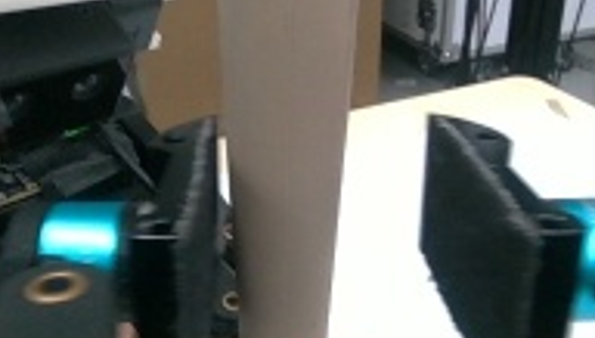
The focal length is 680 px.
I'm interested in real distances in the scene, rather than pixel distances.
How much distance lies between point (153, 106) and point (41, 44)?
6.198ft

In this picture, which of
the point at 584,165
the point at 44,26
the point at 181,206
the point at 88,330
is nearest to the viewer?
the point at 88,330

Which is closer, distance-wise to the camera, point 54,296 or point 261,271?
point 54,296

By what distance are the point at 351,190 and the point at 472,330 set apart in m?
0.443

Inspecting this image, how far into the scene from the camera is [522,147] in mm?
593

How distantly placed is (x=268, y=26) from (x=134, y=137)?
11.6 centimetres

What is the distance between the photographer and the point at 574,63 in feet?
8.251

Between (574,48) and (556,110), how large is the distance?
214.9cm

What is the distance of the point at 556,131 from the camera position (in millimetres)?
614

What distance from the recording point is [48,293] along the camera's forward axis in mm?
64

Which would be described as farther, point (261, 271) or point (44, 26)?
point (44, 26)

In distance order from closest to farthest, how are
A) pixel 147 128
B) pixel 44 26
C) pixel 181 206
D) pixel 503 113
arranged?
pixel 181 206 → pixel 44 26 → pixel 147 128 → pixel 503 113

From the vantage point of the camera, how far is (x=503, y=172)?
0.087 metres

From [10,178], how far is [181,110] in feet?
6.136

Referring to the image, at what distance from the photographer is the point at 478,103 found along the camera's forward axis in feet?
2.267

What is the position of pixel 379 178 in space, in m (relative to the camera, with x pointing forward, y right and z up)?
(0.553, 0.066, -0.007)

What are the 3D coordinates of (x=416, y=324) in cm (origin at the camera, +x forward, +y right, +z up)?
(40.4, 6.9, -9.1)

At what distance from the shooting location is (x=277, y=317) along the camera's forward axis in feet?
0.329

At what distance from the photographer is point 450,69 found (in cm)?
230.8

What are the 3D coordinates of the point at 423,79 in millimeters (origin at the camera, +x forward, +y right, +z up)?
(2315, 422, 307)

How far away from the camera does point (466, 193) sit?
3.60 inches

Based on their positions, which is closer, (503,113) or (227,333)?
(227,333)

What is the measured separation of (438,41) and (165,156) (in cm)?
216.1
